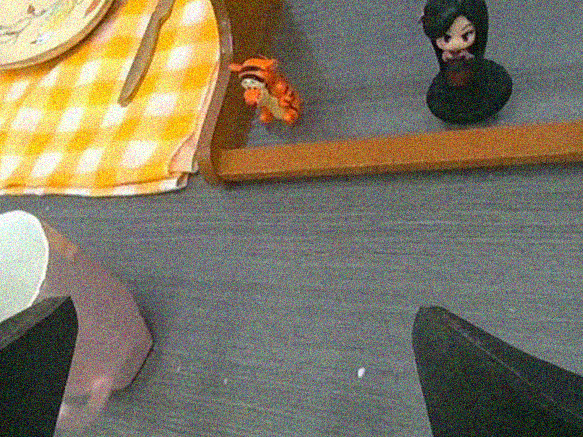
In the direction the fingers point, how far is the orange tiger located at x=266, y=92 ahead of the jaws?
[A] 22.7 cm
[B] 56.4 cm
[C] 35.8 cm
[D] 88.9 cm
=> A
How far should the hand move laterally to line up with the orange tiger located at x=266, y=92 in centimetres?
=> 1.1 cm right.
